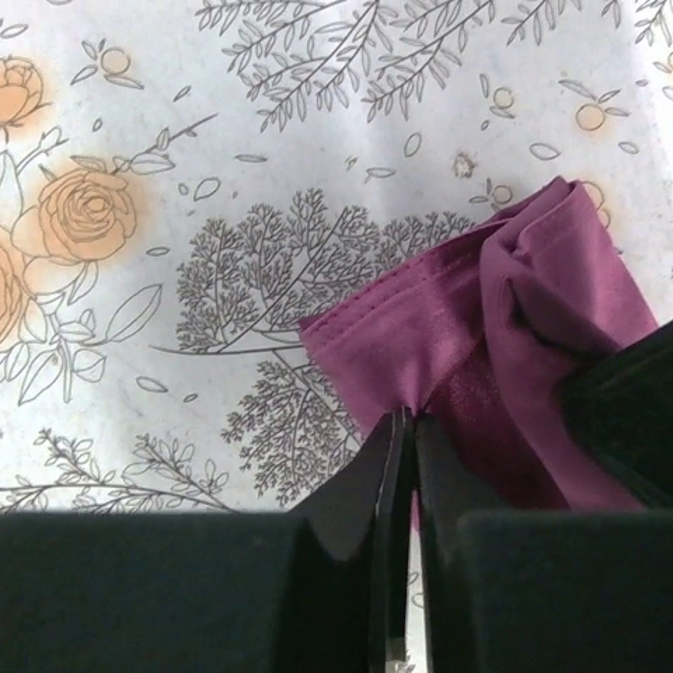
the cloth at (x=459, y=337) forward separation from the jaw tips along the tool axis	8 millimetres
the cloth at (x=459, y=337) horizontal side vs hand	right
